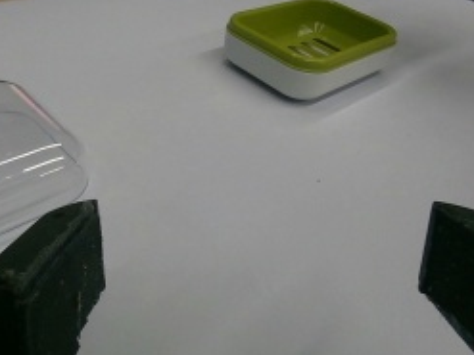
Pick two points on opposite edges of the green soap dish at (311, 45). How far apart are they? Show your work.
Real size: about 14.0 cm
Opposite edges: (232, 63), (394, 31)
Size in pixels = sqrt((394 - 232)^2 + (63 - 31)^2) = 165 px
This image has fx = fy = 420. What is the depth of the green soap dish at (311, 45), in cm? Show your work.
Distance from the camera = focal length * real size / size in pixels = 420 * 14.0 / 165 = 35.6 cm
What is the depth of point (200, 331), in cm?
17.5
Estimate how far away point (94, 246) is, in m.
0.092
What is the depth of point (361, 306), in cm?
19.4
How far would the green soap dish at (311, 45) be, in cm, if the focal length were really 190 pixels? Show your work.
Distance from the camera = focal length * real size / size in pixels = 190 * 14.0 / 165 = 16.1 cm
